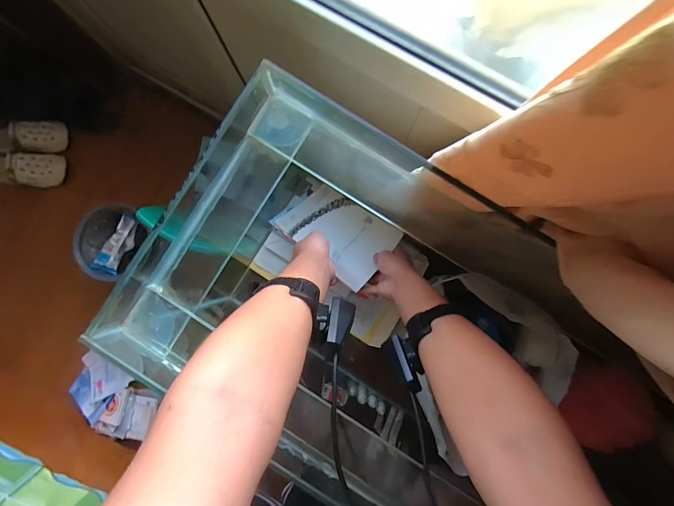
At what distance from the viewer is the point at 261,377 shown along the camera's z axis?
236 millimetres

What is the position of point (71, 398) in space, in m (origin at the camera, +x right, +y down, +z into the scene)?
(-0.969, 0.531, 1.187)

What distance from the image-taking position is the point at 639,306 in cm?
20.0

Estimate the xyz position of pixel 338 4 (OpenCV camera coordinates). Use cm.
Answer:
(0.2, -28.0, 36.8)

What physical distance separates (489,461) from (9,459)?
1.302 m

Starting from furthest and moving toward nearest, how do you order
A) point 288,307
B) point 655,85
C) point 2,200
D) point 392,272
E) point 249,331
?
1. point 2,200
2. point 392,272
3. point 288,307
4. point 249,331
5. point 655,85

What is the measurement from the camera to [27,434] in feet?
3.535

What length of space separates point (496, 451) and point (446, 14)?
1.195 metres

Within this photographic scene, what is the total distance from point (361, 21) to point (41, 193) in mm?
1526

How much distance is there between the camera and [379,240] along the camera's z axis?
1.976 ft

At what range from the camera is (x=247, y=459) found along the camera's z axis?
0.194 metres

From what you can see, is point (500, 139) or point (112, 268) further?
point (112, 268)

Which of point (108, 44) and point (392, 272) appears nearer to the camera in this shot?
point (392, 272)

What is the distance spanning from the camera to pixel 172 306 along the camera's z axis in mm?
369

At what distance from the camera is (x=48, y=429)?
44.17 inches

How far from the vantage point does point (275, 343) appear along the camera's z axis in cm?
26.6

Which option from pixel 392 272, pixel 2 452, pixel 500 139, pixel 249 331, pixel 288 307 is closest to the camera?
pixel 500 139

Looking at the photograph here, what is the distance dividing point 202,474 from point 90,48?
1.313 meters

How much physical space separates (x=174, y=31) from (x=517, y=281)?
4.490ft

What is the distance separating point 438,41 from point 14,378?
173.8 cm

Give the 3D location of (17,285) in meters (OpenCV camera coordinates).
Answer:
(-1.268, 0.129, 1.288)

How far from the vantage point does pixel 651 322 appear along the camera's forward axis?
7.19 inches

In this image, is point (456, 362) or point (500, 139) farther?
point (456, 362)
